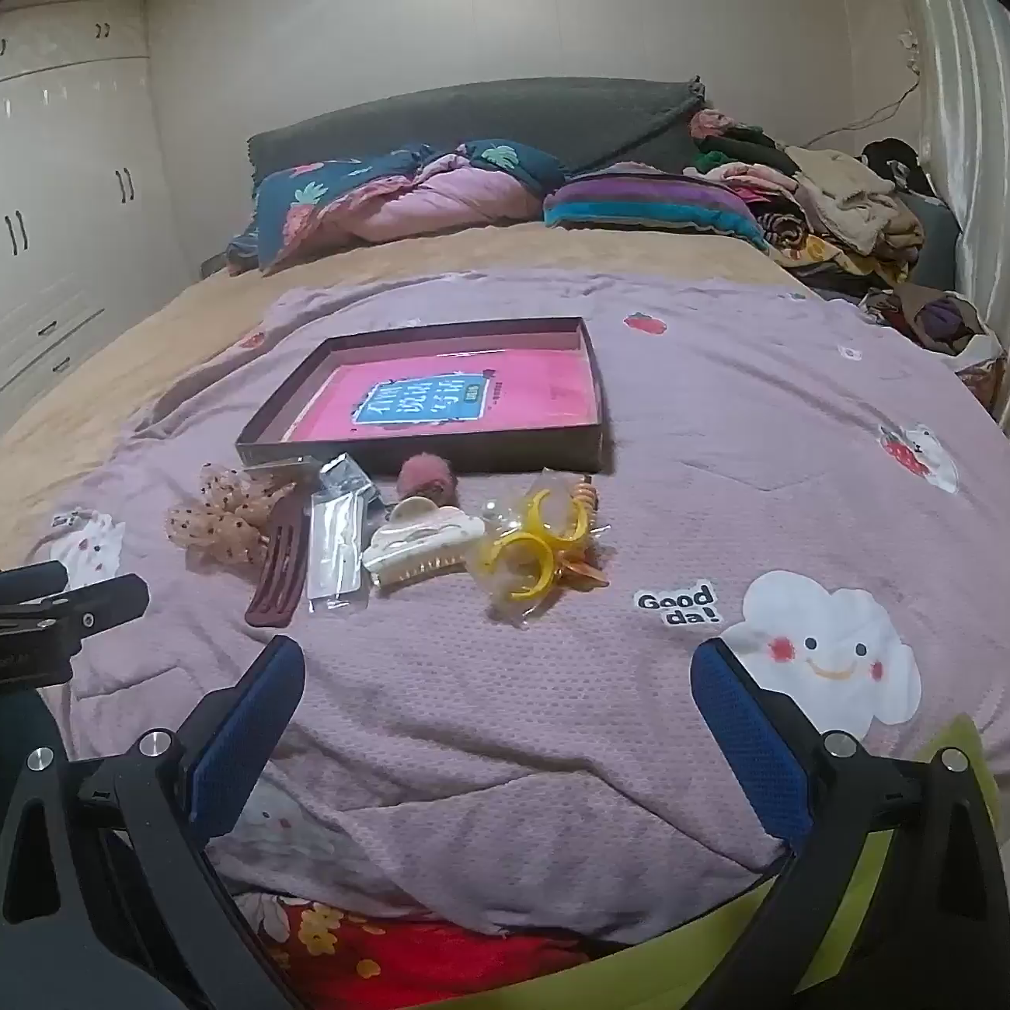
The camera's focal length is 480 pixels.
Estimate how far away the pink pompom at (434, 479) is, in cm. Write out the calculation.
True size ≈ 3.9 cm
Edge pixels: (399, 473), (456, 484)
Size in the image = sqrt((456 - 399)^2 + (484 - 473)^2) = 58 px
Distance from the camera = focal length * true size / size in the image = 480 * 3.9 / 58 = 32.3 cm
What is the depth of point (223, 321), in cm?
88.8
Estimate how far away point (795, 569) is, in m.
0.254
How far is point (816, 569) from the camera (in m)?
0.250
